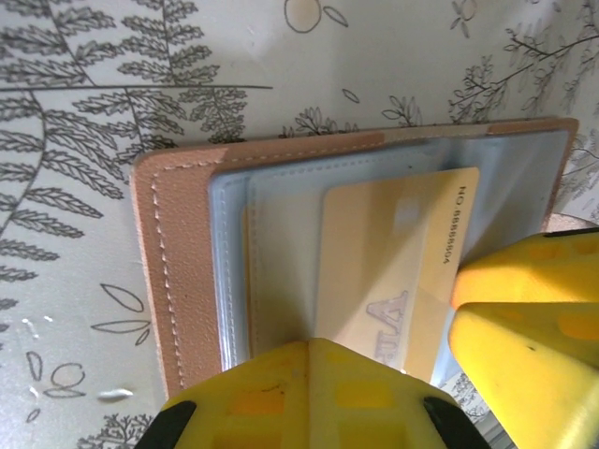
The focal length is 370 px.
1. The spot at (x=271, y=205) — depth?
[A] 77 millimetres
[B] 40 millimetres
A
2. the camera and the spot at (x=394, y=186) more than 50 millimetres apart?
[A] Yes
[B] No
A
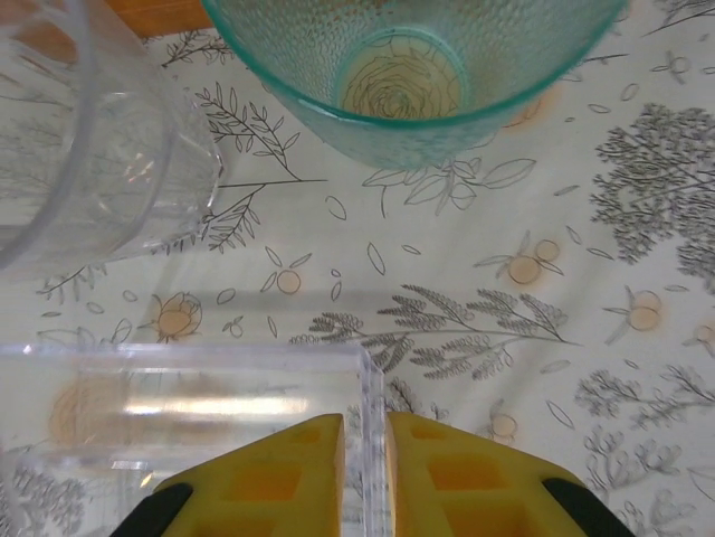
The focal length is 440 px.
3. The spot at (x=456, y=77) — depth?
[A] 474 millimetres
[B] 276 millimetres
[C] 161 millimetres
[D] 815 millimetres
C
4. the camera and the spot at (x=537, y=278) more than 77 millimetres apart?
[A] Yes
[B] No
A
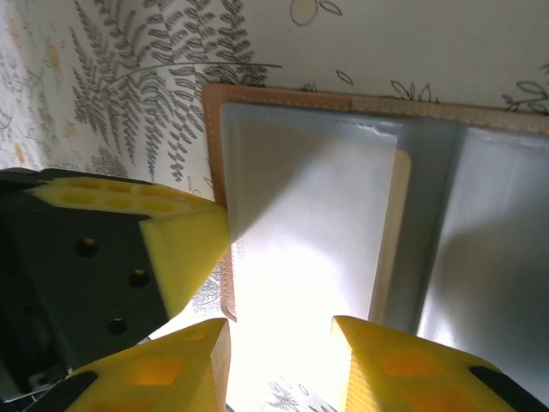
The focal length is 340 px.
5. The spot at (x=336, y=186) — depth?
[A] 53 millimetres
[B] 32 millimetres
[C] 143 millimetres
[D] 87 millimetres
D
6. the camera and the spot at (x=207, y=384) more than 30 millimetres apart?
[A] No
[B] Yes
B
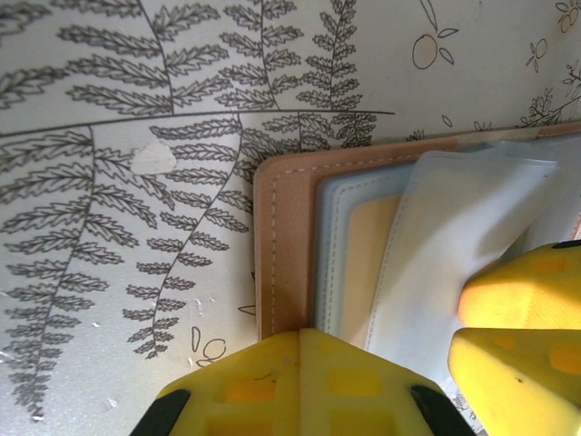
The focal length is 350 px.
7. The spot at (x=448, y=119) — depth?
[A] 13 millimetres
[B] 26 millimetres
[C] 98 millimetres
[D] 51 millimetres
C
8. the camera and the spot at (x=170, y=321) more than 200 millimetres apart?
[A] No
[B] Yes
A
